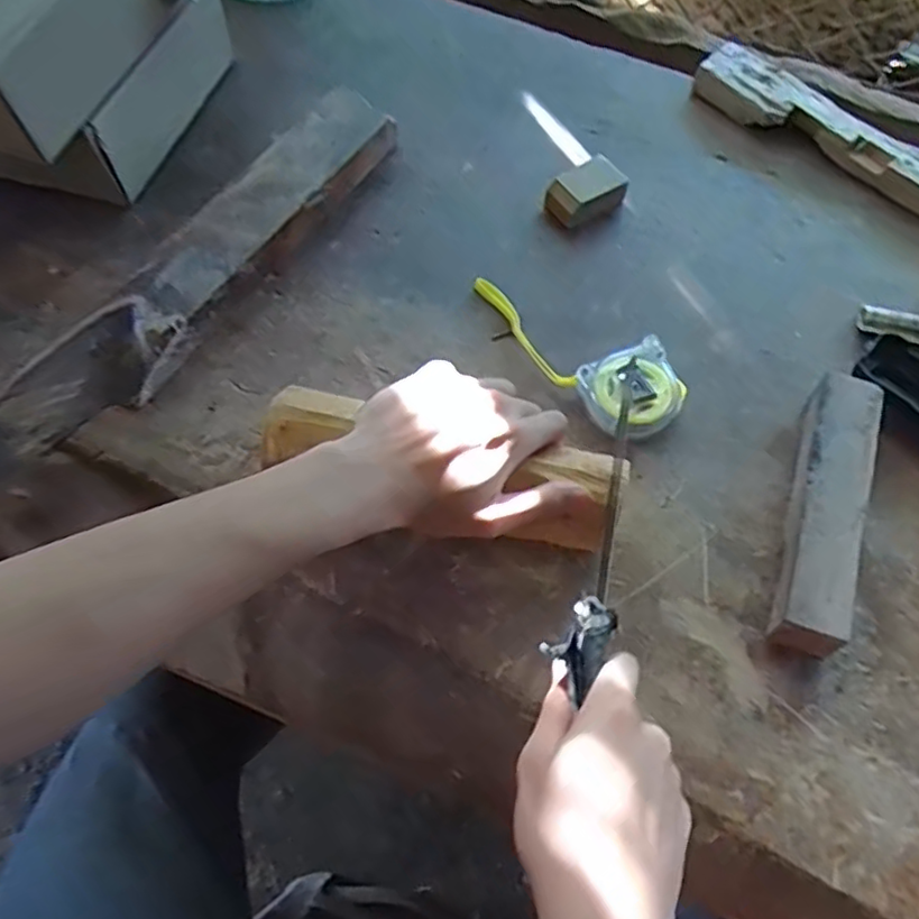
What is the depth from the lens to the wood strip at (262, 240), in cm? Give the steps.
Edges: (397, 131), (133, 402)
True span across the view ≈ 29.3 cm
Span in pixels = √((397 − 133)² + (402 − 131)²) = 378 px
Focal length ≈ 700 px
Depth = focal length × true span / span in pixels = 700 × 29.3 / 378 = 54.3 cm
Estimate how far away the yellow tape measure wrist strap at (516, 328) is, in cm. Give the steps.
Edges: (476, 277), (571, 388)
True span across the view ≈ 11.3 cm
Span in pixels = √((571 − 476)² + (388 − 277)²) = 146 px
Depth = focal length × true span / span in pixels = 700 × 11.3 / 146 = 54.2 cm
